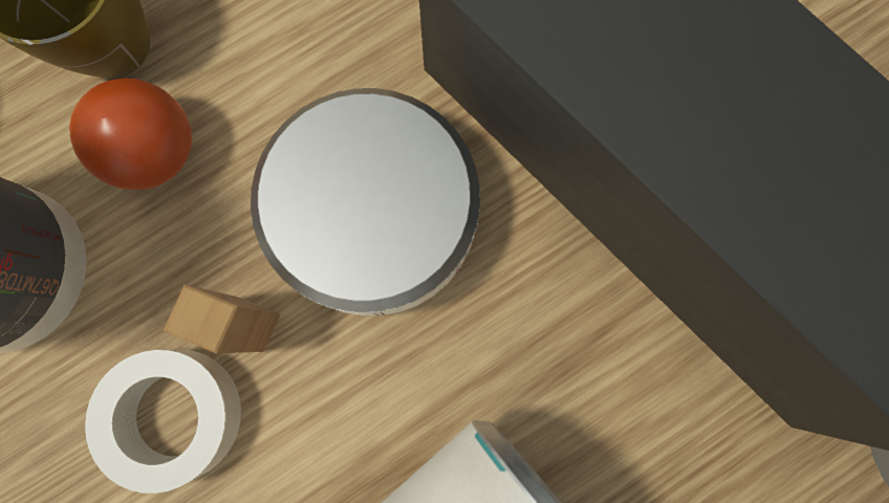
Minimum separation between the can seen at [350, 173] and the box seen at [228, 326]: 14 mm
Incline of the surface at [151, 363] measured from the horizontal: 0°
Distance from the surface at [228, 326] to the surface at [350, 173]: 69 mm
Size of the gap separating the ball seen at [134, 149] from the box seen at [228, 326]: 51 mm
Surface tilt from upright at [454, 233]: 90°
